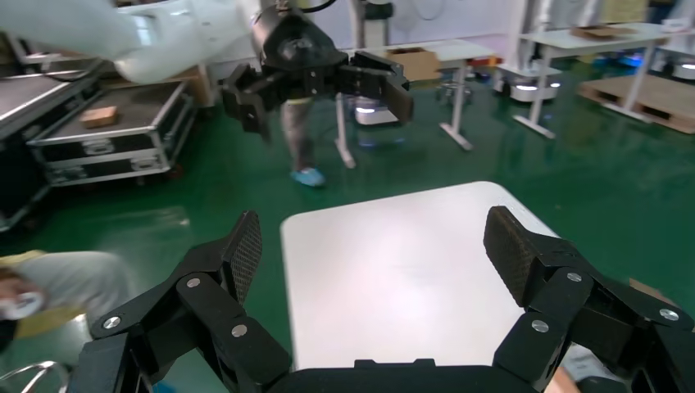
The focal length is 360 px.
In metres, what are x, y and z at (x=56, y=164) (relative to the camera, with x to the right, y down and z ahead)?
(-1.752, -0.218, 2.111)

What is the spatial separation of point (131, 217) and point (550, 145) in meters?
2.900

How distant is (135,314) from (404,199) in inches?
32.51

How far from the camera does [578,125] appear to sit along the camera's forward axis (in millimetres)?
2945

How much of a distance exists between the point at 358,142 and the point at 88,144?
1.774m

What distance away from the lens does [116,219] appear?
2.102 metres

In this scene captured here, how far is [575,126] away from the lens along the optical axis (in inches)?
115.20

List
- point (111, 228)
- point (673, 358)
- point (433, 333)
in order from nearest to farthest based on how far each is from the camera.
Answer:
point (673, 358) → point (433, 333) → point (111, 228)

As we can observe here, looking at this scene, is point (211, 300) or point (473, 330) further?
point (473, 330)

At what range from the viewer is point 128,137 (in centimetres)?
212.0

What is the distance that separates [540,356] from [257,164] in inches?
104.49

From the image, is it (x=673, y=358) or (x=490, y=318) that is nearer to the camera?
(x=673, y=358)

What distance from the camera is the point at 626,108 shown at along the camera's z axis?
297.0 cm

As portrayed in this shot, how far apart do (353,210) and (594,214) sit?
1.717 meters

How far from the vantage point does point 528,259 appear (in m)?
0.116

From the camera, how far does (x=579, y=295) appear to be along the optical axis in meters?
0.091

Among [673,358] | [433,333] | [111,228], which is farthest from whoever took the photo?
[111,228]

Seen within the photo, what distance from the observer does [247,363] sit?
0.074m

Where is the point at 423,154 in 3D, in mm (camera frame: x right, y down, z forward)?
(537, -339, 2618)

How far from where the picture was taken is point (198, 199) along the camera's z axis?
7.386 ft

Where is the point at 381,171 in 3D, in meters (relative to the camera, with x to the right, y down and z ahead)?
(0.215, -0.198, 2.441)

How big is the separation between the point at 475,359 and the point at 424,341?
7.9 cm

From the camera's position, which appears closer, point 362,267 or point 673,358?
point 673,358
